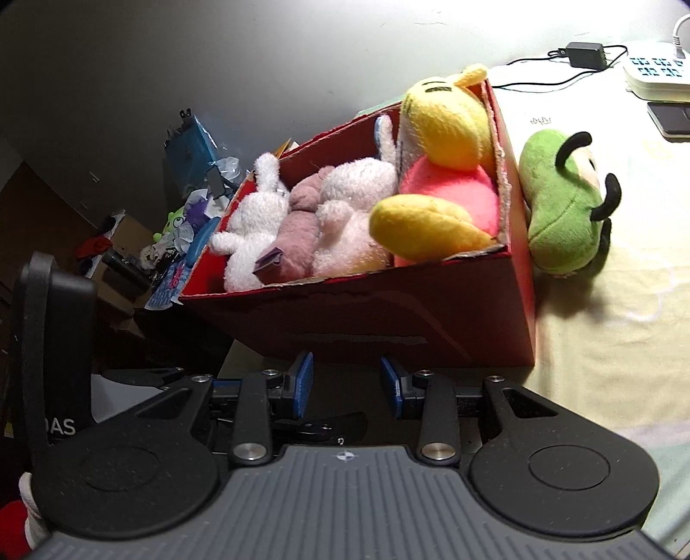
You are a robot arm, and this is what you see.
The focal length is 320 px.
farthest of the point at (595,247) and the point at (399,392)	the point at (595,247)
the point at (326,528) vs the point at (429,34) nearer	the point at (326,528)
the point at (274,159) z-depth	34 cm
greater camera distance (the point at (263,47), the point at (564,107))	the point at (263,47)
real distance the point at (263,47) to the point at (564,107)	63 cm
